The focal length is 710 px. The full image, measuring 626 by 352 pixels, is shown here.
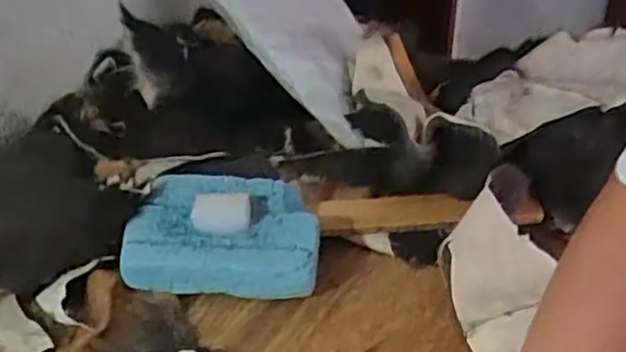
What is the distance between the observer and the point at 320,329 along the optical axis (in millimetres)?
607

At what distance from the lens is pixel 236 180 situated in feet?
2.279

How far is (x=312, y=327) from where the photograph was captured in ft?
2.003

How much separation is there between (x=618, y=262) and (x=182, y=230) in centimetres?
38.3

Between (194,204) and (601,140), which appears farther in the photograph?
(601,140)

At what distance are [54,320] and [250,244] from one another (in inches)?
7.01

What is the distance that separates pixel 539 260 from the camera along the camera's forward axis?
2.064 feet

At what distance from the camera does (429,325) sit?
1.967ft

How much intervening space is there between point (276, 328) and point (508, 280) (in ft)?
0.685

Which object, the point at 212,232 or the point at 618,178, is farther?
the point at 212,232

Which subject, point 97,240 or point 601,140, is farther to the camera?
point 601,140

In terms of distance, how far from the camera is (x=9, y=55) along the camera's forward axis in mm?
796

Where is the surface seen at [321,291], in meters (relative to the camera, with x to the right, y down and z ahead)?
(0.009, 0.108, 0.653)

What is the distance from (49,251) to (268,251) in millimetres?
207

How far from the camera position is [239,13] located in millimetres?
837

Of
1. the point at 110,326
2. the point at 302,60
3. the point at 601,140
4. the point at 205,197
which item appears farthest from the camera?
the point at 302,60

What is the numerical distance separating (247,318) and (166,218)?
0.122m

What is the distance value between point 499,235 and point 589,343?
0.265m

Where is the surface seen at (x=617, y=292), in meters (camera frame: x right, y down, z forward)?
(0.175, 0.067, 0.399)

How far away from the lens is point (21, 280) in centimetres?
64.9

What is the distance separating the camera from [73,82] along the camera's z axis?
0.882 m

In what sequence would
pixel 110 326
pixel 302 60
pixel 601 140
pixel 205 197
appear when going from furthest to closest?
1. pixel 302 60
2. pixel 601 140
3. pixel 205 197
4. pixel 110 326

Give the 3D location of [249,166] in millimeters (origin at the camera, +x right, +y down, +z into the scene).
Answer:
(-68, -10, 776)
